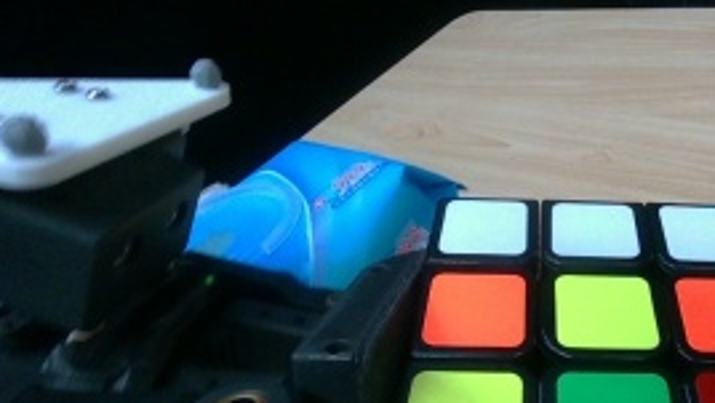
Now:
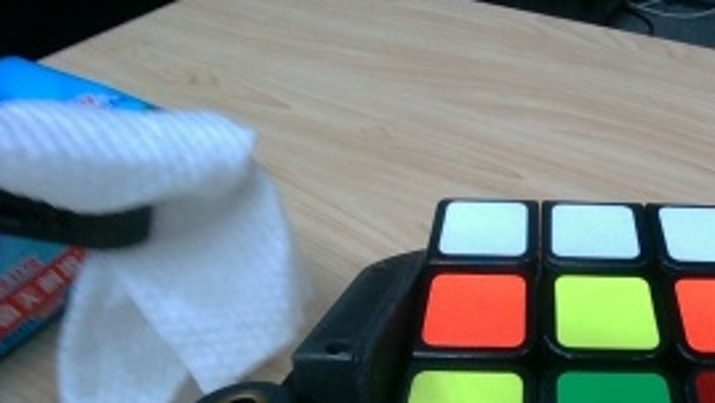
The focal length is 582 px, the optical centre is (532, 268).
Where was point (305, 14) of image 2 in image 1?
[505, 55]
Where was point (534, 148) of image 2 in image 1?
out of view
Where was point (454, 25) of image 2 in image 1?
[652, 37]
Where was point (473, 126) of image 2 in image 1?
[695, 138]
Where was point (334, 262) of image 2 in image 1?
hidden
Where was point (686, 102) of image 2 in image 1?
out of view
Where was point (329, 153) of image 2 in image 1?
[555, 185]
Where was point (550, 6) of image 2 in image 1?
out of view
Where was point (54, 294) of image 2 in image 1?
hidden
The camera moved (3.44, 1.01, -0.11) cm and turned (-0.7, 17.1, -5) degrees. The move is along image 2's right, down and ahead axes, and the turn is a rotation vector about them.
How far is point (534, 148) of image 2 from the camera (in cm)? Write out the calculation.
In image 1: out of view, so can't triangulate
Depth by eye ≈ 33.7 cm
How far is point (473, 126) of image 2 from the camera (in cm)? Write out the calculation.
In image 1: (695, 138)
Lens distortion: small
With the camera's turn undone = (695, 138) rotated by (0.7, -17.1, 5) degrees = (528, 142)
Disparity in x = 528 - 473 = 55 px
Pixels from centre = 528 - 532 = -4 px
Depth = (focal length · move right - pixels from centre · move ahead) / disparity = (582 · 3.44 - (-4) · (-0.11)) / 55 = (2002.08 - 0.44) / 55 = 2001.64 / 55 = 36.4 cm
